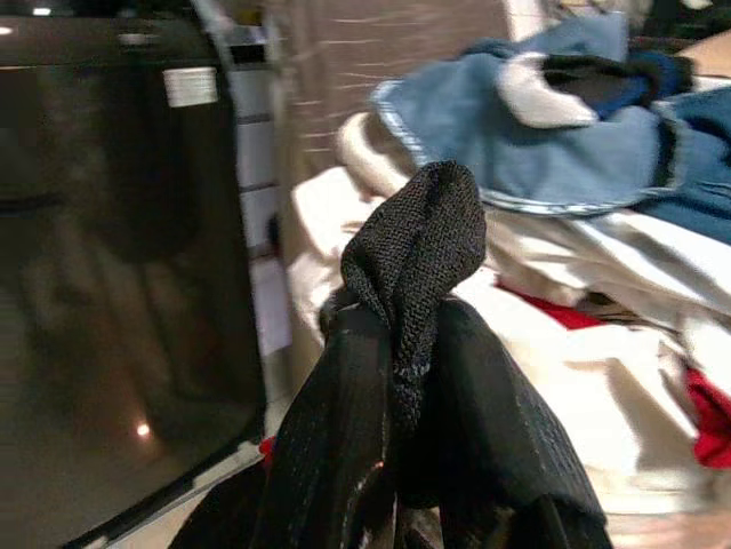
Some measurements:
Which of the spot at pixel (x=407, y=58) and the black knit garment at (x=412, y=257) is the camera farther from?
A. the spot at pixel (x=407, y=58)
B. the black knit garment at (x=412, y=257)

A. the spot at pixel (x=407, y=58)

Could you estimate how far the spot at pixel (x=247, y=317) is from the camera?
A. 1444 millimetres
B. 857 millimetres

B. 857 millimetres

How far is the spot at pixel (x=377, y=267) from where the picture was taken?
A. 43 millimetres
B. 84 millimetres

B. 84 millimetres

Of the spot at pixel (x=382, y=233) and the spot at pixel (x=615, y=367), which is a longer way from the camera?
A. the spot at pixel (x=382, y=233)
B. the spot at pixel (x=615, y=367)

B. the spot at pixel (x=615, y=367)

